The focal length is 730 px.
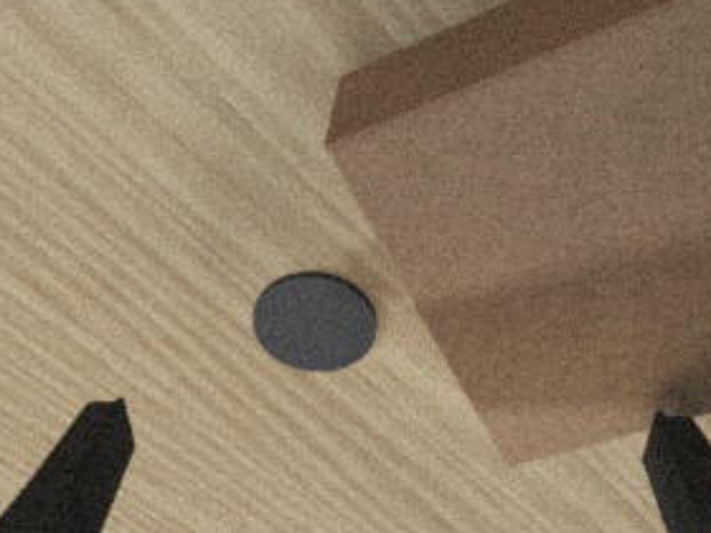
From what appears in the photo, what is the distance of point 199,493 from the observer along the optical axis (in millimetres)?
179

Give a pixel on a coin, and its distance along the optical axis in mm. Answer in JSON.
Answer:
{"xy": [313, 321], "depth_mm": 142}

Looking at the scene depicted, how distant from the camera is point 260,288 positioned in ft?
0.461

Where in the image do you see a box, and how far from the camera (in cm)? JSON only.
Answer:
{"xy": [704, 158], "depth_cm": 8.9}

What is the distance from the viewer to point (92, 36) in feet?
0.371

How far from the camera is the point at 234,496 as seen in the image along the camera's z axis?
179mm

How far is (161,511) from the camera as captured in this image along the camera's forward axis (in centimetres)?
18.4
